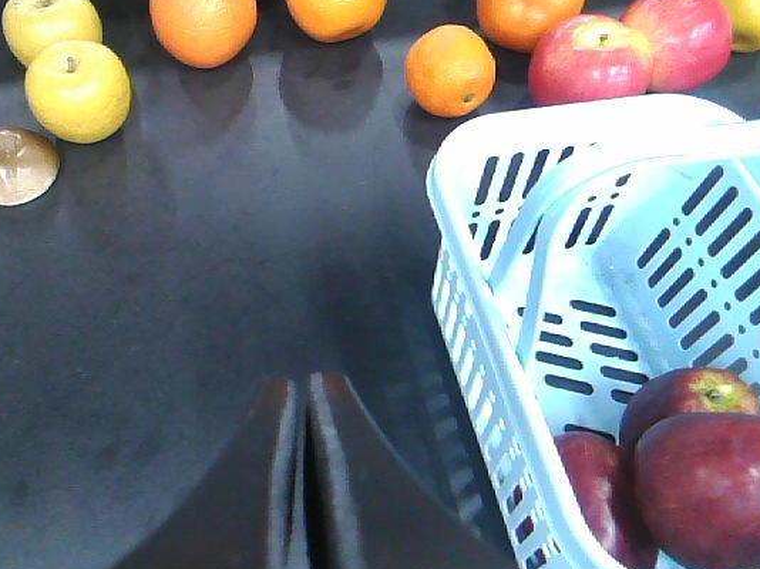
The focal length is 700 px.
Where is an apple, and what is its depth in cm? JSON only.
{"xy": [686, 26], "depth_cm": 57.8}
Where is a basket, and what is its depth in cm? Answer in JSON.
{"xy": [605, 263], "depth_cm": 52.8}
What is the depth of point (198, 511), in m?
0.076
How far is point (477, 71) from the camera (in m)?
0.583
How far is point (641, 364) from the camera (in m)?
0.494
